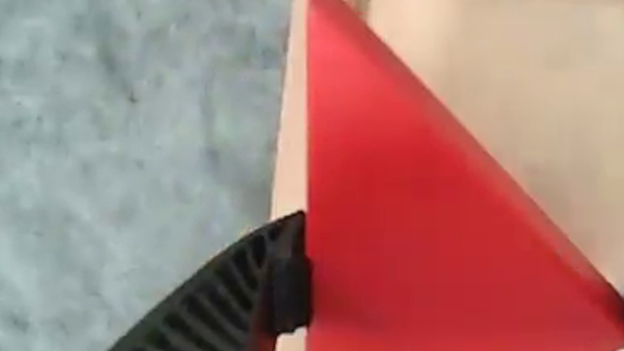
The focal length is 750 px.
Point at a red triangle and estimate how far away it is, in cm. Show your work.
Position in the image: (456, 305)
Edges: (308, 244), (575, 248)
Apparent size = √((575 − 308)² + (248 − 244)²) = 267 px
Real size ≈ 3.9 cm
Distance from the camera = focal length × real size / apparent size = 750 × 3.9 / 267 = 11.0 cm
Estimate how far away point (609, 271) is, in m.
0.137
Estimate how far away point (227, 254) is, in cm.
10.8
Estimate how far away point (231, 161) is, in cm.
15.0
